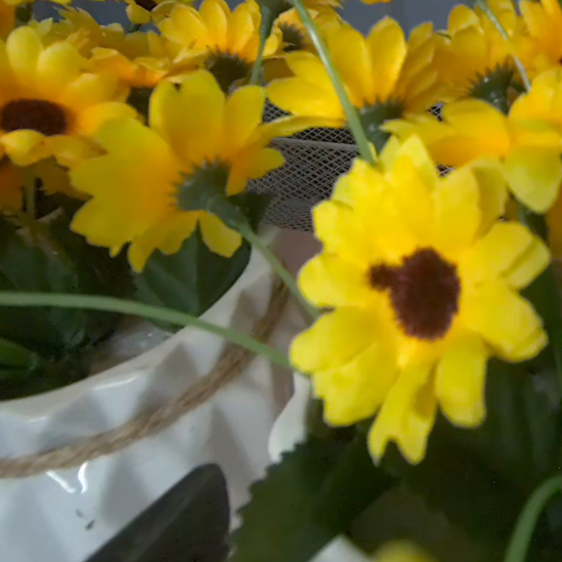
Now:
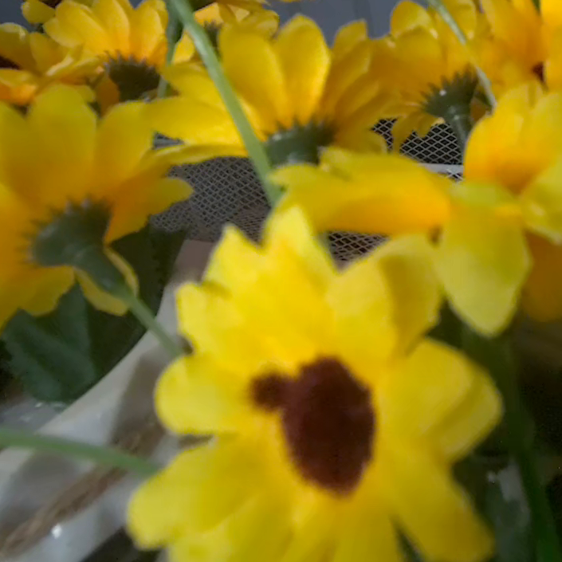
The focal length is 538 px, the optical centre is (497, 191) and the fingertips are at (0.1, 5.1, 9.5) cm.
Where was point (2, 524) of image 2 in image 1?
[147, 406]
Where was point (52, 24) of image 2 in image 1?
[164, 23]
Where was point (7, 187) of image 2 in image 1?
[167, 144]
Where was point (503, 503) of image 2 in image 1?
[535, 394]
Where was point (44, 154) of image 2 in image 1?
[190, 121]
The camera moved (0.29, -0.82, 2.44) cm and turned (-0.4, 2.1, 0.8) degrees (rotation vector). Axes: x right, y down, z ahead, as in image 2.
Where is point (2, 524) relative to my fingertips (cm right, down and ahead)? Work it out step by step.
In image 1: (147, 406)
Lens distortion: small
Without the rotation = (147, 406) rotated by (0.4, -2.1, -0.8) degrees = (122, 412)
Parallax in x = 122 - 2 = 120 px
Pixels from centre = 122 - 497 = -375 px
Depth = (focal length * move right - pixels from centre * move ahead) / parallax = (538 * 0.29 - (-375) * 2.44) / 120 = (156.02 - (-915)) / 120 = 1071.02 / 120 = 8.9 cm
Right of the camera ~ -8.2 cm
Down from the camera ~ 5.2 cm
Offset = (right, down, depth) - fingertips = (-8.2, 5.2, 8.9) - (0.1, 5.1, 9.5) = (-8.3, 0.1, -0.6) cm
Between the fingers? no
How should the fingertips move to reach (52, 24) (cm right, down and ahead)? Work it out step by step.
In image 1: (164, 23)
Lens distortion: small
Without the rotation = (164, 23) rotated by (0.4, -2.1, -0.8) degrees = (133, 20)
Parallax in x = 133 - 52 = 81 px
Pixels from centre = 133 - 497 = -364 px
Depth = (focal length * move right - pixels from centre * move ahead) / parallax = (538 * 0.29 - (-364) * 2.44) / 81 = (156.02 - (-888.16)) / 81 = 1044.18 / 81 = 12.9 cm
Right of the camera ~ -10.7 cm
Down from the camera ~ -3.7 cm
Offset = (right, down, depth) - fingertips = (-10.7, -3.7, 12.9) - (0.1, 5.1, 9.5) = (-10.8, -8.8, 3.4) cm
Between the fingers? no
